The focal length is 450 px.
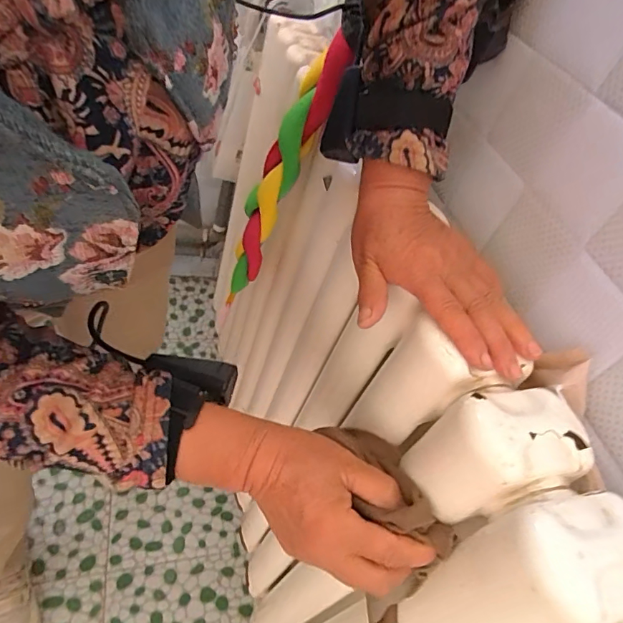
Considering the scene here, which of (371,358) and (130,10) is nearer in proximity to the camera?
(130,10)

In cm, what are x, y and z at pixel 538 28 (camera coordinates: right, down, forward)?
(18.0, -22.5, 35.8)

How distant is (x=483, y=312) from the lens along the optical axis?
30.1 centimetres

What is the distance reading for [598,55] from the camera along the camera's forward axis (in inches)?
12.21

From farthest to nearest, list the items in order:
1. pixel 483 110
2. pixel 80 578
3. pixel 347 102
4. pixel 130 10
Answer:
pixel 80 578
pixel 483 110
pixel 347 102
pixel 130 10

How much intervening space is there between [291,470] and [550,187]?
0.283m

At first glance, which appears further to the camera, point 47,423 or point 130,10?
point 47,423

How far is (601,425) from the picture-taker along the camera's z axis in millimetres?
303

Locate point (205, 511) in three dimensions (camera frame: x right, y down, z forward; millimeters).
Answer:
(-243, 458, 1034)

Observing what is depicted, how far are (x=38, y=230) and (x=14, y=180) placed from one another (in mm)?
29

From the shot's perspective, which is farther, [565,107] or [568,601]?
[565,107]

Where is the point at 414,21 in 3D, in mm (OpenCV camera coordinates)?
(69, -193, 302)

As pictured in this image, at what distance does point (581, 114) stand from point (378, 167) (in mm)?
148

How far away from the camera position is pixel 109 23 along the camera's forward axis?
181 mm

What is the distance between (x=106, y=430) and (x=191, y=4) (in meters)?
0.237

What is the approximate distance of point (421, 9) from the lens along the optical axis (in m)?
0.300

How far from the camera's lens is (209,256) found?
139.0 centimetres

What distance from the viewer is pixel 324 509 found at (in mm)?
282

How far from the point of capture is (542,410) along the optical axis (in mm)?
282

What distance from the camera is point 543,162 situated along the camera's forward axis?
35.1 centimetres

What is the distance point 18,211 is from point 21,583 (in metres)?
0.884

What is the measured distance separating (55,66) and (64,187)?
0.157ft

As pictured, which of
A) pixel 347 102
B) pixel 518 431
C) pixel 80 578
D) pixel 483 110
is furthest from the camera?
pixel 80 578
